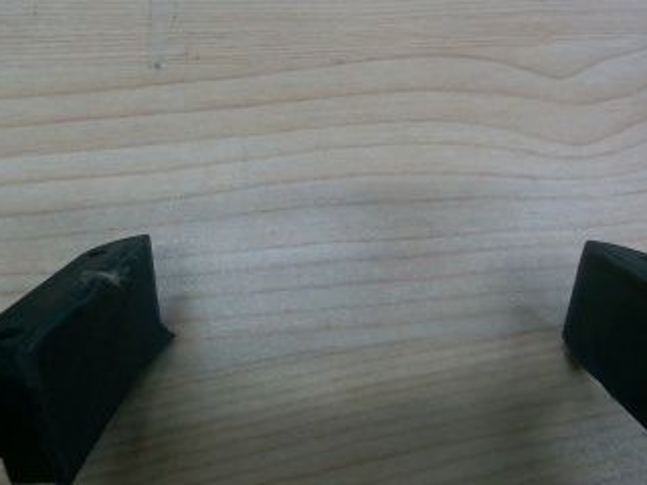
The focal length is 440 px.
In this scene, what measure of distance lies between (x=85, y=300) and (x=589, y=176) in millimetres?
122

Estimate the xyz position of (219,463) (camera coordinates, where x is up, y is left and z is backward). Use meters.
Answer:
(-0.045, 0.021, -0.088)

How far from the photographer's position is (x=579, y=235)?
4.33 inches

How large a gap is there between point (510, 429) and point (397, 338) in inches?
1.15

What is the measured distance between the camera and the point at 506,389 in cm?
9.4

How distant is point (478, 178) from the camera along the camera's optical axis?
11.7 centimetres

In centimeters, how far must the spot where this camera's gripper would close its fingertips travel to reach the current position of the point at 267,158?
3.9

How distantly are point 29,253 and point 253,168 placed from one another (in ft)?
0.195

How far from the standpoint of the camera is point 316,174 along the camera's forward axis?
11.8cm

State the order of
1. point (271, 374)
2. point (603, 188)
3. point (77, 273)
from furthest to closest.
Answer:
point (603, 188)
point (271, 374)
point (77, 273)

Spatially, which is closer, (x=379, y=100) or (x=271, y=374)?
(x=271, y=374)

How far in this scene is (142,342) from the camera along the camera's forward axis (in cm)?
8.1

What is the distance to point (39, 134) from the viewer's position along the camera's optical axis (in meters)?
0.123

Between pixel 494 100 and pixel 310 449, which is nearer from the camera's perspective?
pixel 310 449

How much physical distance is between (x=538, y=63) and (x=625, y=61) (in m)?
0.027

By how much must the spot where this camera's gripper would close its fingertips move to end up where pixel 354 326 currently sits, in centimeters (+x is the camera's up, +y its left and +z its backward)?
(-1.2, 0.2, 1.3)

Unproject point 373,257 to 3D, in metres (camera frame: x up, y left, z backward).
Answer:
(-0.004, -0.012, -0.108)

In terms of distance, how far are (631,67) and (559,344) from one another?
0.095 m

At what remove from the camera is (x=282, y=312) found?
0.102 meters

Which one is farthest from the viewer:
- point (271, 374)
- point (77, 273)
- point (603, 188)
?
point (603, 188)

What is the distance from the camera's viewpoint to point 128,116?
0.126 meters

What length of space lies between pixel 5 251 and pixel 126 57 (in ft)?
0.224

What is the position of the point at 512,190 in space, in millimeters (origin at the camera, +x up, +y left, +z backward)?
(14, -50, -116)

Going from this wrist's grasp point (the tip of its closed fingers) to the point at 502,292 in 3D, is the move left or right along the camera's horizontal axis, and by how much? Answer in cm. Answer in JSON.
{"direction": "right", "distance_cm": 3.3}

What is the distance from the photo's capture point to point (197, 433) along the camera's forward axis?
9.1 centimetres

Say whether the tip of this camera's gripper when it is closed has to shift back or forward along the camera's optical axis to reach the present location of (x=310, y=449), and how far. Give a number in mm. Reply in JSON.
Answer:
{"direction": "back", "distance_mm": 24}
